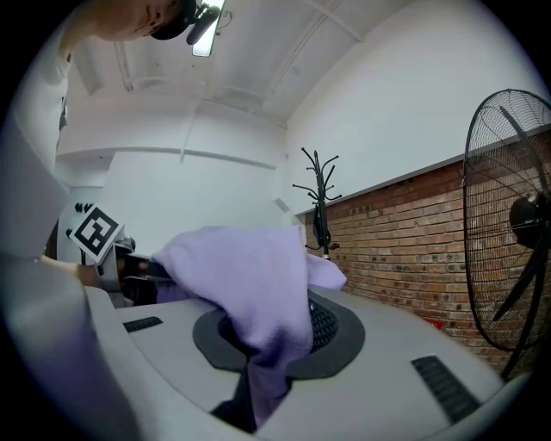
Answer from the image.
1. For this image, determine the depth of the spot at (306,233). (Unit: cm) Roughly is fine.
About 164 cm
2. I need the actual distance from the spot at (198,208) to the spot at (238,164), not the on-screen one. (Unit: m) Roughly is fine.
About 0.75 m
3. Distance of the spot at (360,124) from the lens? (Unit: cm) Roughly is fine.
About 81 cm
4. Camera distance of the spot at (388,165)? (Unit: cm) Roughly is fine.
About 65 cm
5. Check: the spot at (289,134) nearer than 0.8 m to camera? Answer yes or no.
No
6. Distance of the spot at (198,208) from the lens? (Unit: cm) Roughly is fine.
About 129 cm
